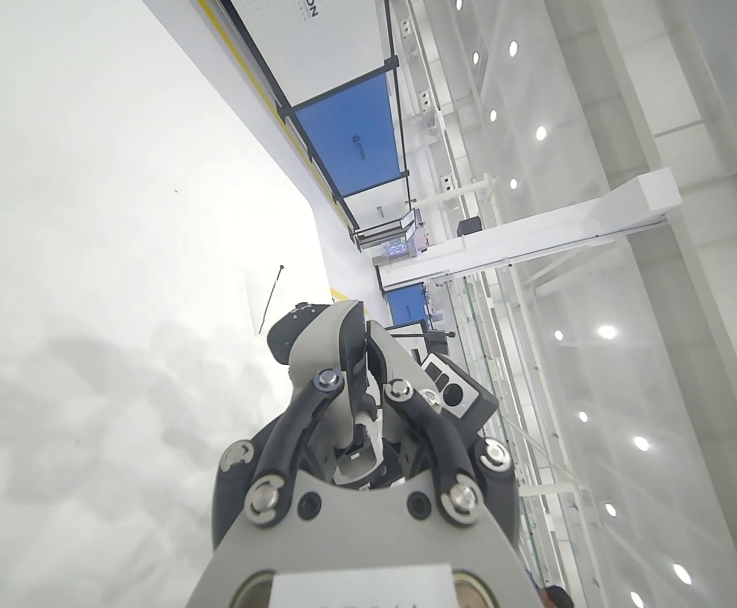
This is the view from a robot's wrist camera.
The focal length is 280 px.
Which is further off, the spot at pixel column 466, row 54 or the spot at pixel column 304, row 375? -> spot at pixel column 466, row 54
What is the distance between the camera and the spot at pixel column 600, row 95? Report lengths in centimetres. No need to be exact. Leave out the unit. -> 284
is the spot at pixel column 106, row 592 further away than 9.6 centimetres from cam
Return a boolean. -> true
